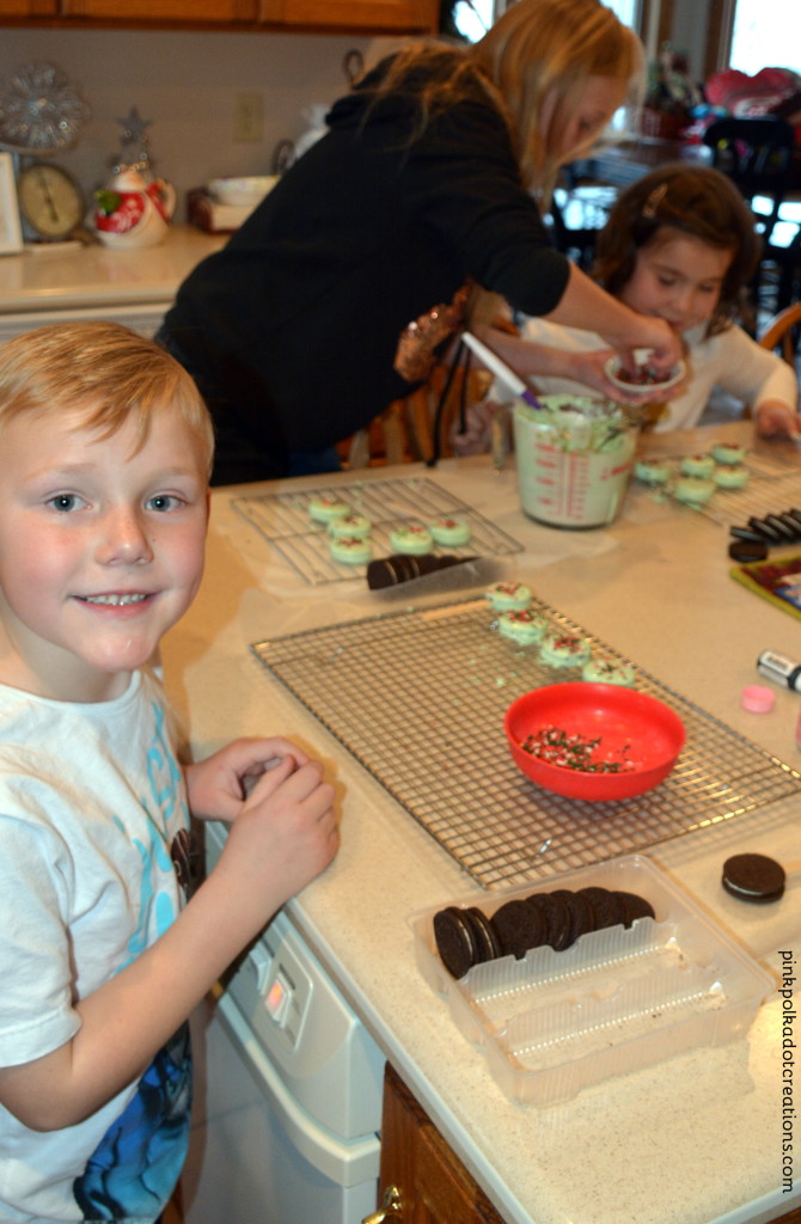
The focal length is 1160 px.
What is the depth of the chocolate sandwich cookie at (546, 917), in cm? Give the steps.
Endpoints: (555, 890), (555, 951)
Real span ~ 4.0 cm
Span in the image = 951 - 890 = 61 px
Depth = focal length * real span / span in the image = 1160 * 4.0 / 61 = 76.1 cm
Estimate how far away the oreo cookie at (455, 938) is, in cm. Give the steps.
Endpoints: (444, 908), (466, 975)
Real span ~ 4.5 cm
Span in the image = sqrt((466 - 444)**2 + (975 - 908)**2) = 71 px
Depth = focal length * real span / span in the image = 1160 * 4.5 / 71 = 73.5 cm
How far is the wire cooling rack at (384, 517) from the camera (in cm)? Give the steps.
Endpoints: (232, 500), (521, 549)
Real span ~ 37.9 cm
Span in the image = sqrt((521 - 232)**2 + (549 - 500)**2) = 293 px
Depth = focal length * real span / span in the image = 1160 * 37.9 / 293 = 150.0 cm
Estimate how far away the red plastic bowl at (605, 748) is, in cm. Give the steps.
Endpoints: (504, 726), (683, 748)
Real span ~ 15.9 cm
Span in the image = sqrt((683 - 504)**2 + (748 - 726)**2) = 180 px
Depth = focal length * real span / span in the image = 1160 * 15.9 / 180 = 102.5 cm
